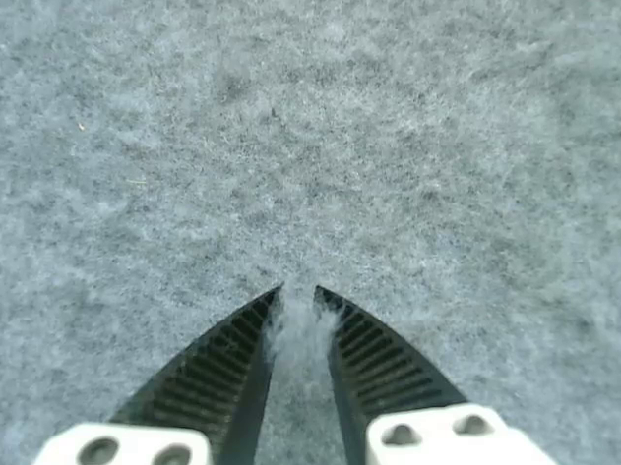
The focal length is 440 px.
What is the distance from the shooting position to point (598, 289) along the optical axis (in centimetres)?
13.8

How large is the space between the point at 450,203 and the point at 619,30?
0.270 feet

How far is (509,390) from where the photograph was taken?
135 mm

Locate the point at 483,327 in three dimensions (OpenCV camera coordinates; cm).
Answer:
(5.3, 2.9, 13.7)

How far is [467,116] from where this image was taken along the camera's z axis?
145 millimetres

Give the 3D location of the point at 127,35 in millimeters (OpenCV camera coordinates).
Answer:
(-62, -67, 151)

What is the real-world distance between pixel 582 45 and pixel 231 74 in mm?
116

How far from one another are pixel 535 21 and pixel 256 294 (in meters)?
0.13

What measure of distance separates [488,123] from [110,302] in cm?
13.4

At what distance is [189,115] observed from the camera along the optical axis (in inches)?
5.80

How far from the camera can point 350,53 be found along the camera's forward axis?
5.83 inches

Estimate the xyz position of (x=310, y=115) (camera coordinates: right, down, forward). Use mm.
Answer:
(0, -39, 146)

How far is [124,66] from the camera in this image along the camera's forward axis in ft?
0.49

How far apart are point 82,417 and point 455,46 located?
16.8 centimetres

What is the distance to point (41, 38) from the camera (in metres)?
0.15

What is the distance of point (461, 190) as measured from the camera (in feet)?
0.47

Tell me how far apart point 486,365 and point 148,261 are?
0.361 feet

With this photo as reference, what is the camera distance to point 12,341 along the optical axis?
0.14 m
